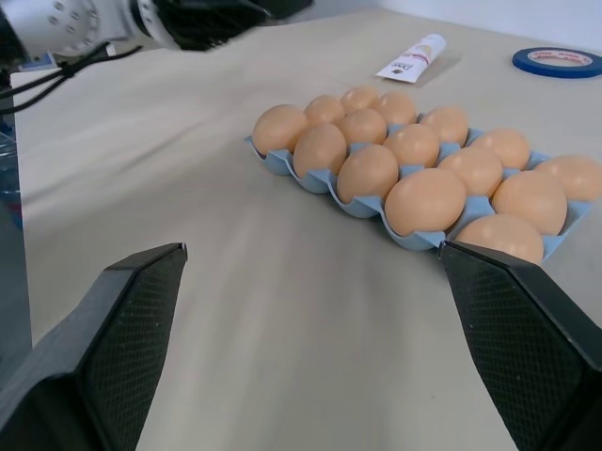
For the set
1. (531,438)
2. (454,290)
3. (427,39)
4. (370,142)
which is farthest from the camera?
(427,39)

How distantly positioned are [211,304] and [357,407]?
99 mm

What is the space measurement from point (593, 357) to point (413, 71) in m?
0.50

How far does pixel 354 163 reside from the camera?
25.4 centimetres

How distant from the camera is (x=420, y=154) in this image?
0.27m

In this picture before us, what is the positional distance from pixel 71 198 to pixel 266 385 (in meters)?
0.24

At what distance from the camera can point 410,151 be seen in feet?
0.88

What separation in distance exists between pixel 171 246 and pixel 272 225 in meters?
0.18

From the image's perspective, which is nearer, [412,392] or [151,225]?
[412,392]

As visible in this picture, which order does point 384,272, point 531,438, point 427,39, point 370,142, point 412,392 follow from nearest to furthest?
point 531,438
point 412,392
point 384,272
point 370,142
point 427,39

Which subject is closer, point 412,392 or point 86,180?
point 412,392

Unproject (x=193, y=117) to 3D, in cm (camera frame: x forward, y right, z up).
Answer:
(43.2, -11.9, 12.3)

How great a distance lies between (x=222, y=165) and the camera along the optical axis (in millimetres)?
344

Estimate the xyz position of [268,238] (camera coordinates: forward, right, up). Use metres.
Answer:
(0.262, -0.019, -0.011)

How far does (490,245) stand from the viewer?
0.657 ft

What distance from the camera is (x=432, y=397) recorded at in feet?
0.54

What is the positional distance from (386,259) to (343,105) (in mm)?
178

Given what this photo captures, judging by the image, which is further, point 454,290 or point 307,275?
point 307,275

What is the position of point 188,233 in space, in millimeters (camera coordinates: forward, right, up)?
(270, -77, -8)

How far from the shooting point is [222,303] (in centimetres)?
21.8

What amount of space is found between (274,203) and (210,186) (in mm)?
63

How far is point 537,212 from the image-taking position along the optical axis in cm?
21.7

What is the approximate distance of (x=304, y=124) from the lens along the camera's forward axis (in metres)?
0.32
